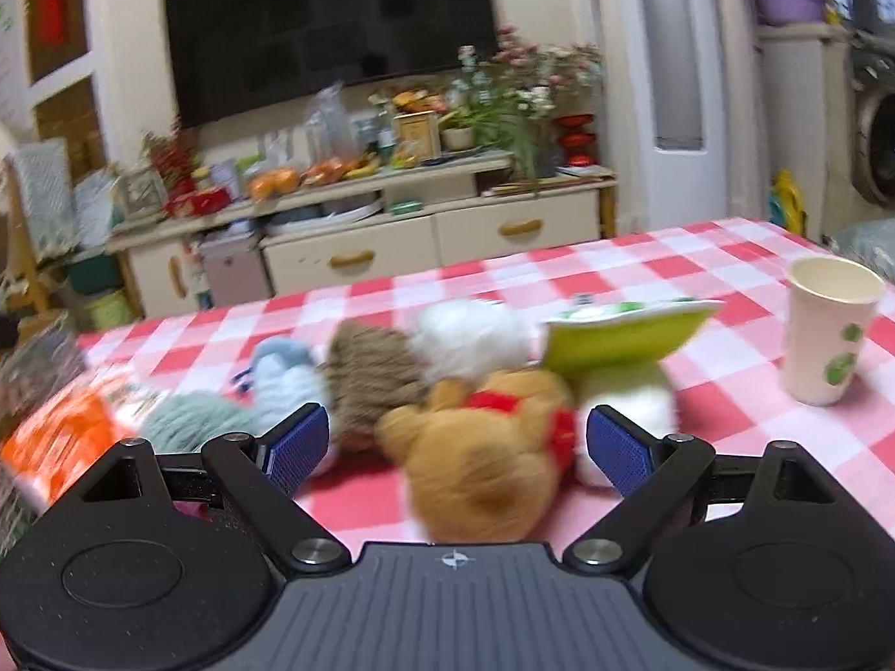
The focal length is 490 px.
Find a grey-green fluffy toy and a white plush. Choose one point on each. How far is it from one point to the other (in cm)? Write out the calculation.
Grey-green fluffy toy: at (189, 419), depth ≈ 24.0 cm
White plush: at (474, 331), depth ≈ 25.1 cm
Difference in the image plane ≈ 16.9 cm
Depth difference = 25.1 − 24.0 = 1.1 cm
Distance = √(difference in the image plane² + depth difference²) = √(16.9² + 1.1²) = 16.9 cm
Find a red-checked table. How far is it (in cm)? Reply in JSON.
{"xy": [854, 459], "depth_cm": 19.1}
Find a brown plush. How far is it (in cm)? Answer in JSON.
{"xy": [371, 377], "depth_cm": 25.5}
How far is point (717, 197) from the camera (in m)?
1.22
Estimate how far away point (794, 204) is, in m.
1.34
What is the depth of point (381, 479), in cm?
25.4
